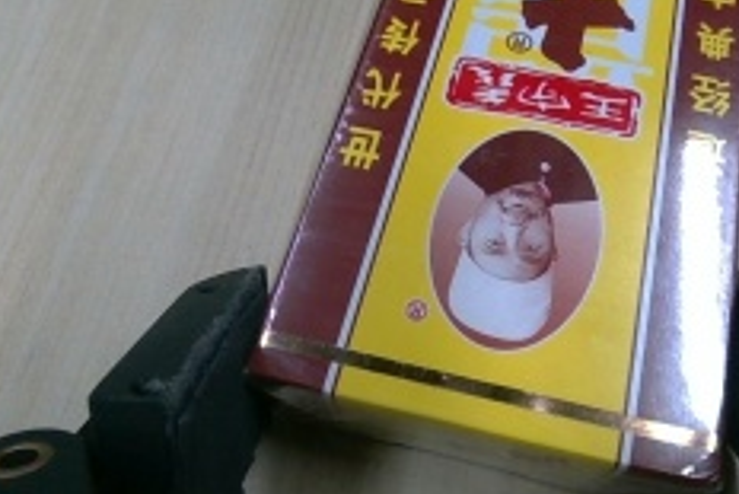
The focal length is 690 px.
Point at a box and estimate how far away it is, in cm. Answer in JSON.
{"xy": [498, 326], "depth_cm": 7.8}
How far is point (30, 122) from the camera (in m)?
0.133
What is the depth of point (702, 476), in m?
0.072
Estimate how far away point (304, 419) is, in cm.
10.5
